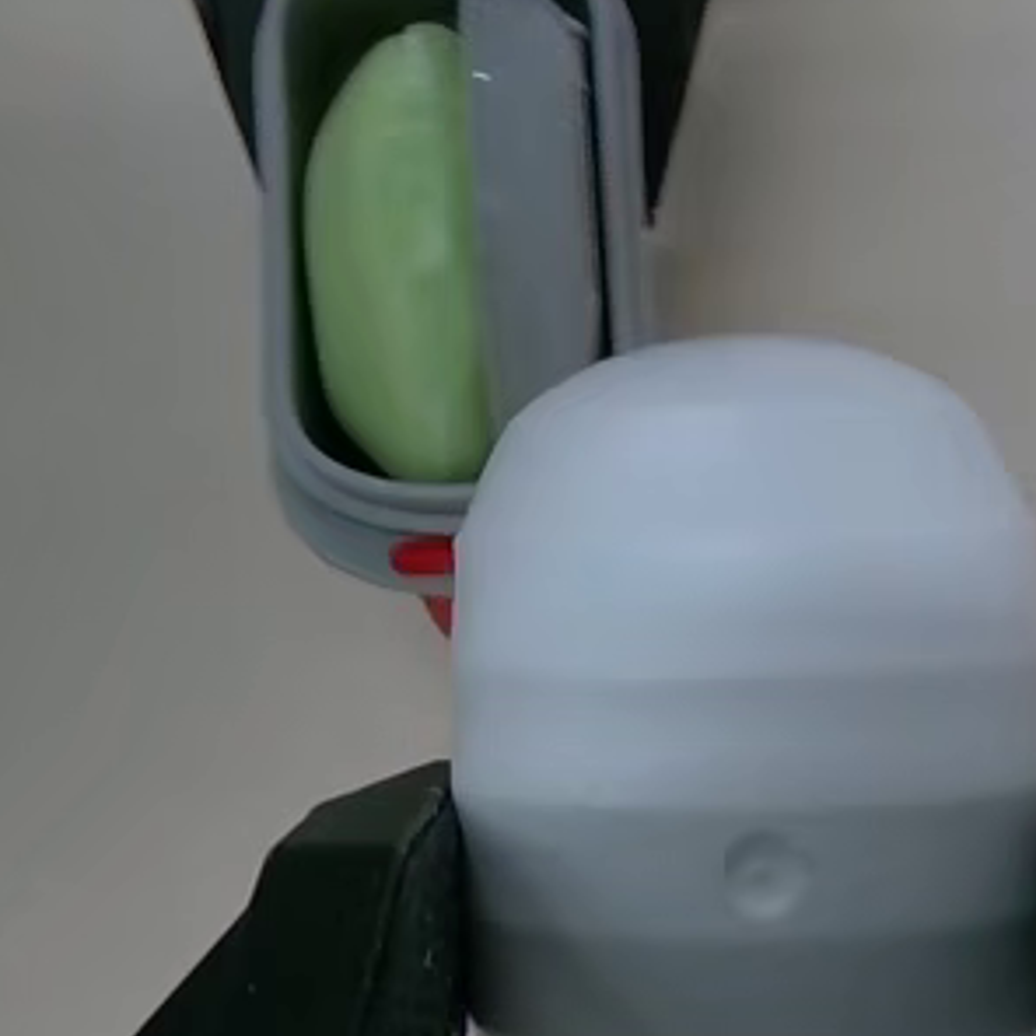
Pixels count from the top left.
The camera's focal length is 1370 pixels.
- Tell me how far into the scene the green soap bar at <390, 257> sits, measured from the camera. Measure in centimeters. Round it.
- It's about 15 cm away.
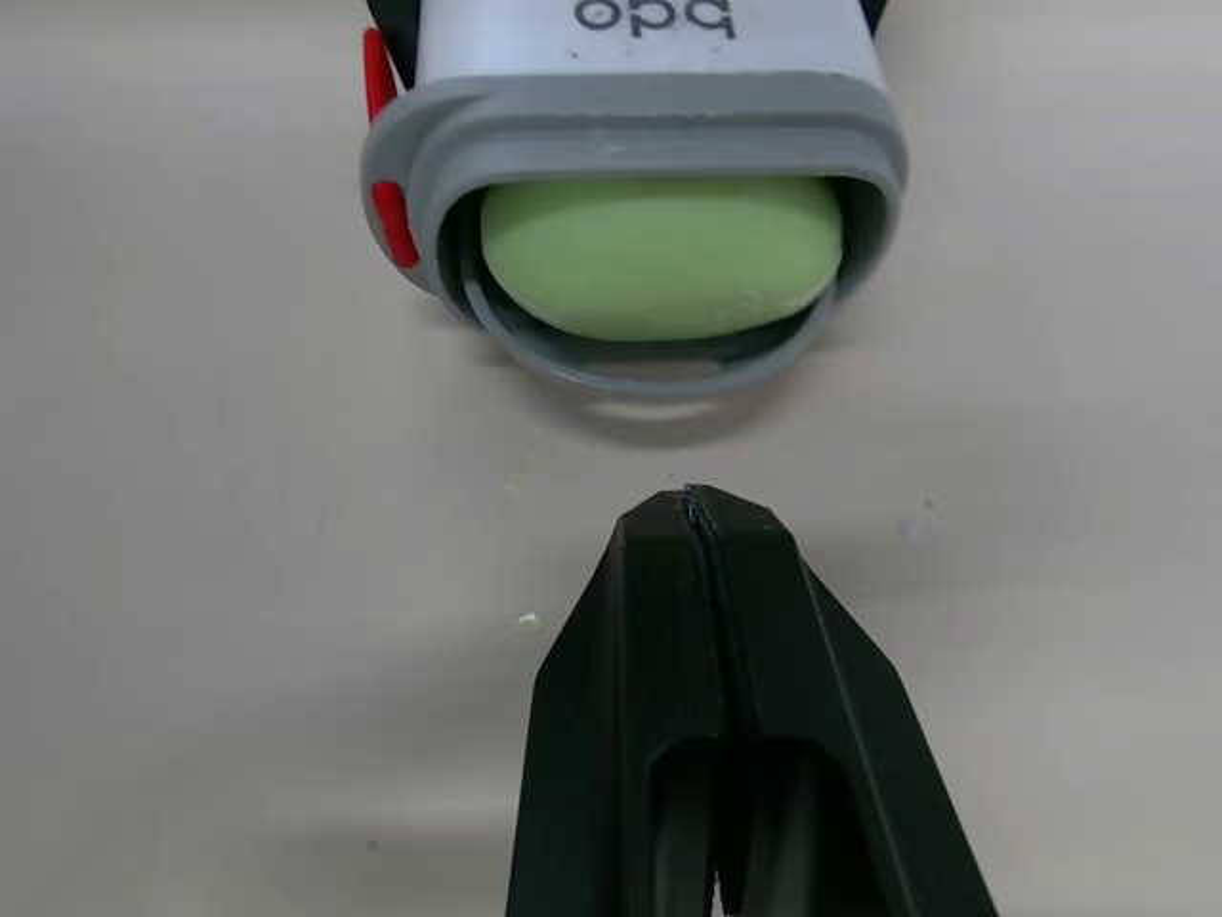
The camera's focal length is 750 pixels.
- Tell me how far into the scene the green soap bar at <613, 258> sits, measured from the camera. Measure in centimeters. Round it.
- It's about 10 cm away.
